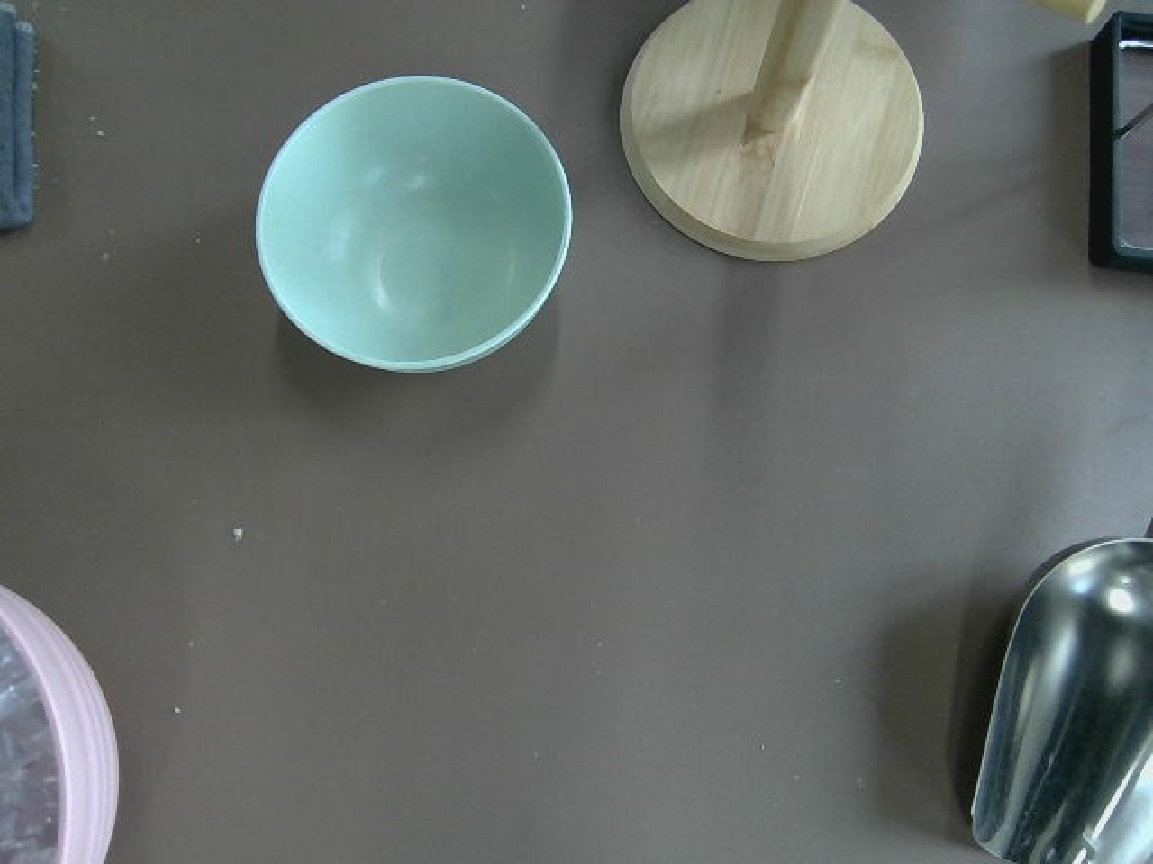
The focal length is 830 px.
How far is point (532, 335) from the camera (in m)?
0.402
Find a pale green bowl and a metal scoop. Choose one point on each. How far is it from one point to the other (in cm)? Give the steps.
Pale green bowl: pixel (409, 216), depth ≈ 40.3 cm
Metal scoop: pixel (1072, 720), depth ≈ 34.6 cm
Difference in the image plane ≈ 36.5 cm
Depth difference = 40.3 - 34.6 = 5.7 cm
Total distance = √(difference in the image plane² + depth difference²) = √(36.5² + 5.7²) = 36.9 cm
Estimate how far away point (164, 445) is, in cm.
39.3
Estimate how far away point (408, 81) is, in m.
0.366
